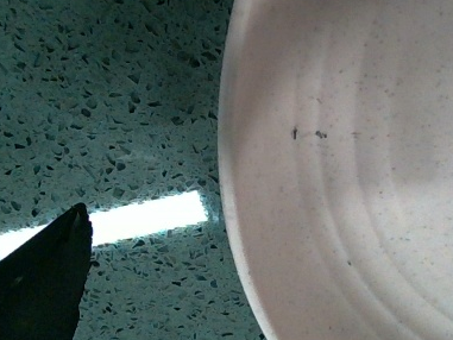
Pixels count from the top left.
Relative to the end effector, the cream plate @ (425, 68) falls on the right.
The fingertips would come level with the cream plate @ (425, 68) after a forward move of 1.0 inches.
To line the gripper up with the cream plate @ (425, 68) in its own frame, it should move 1.4 inches right and 1.0 inches up.
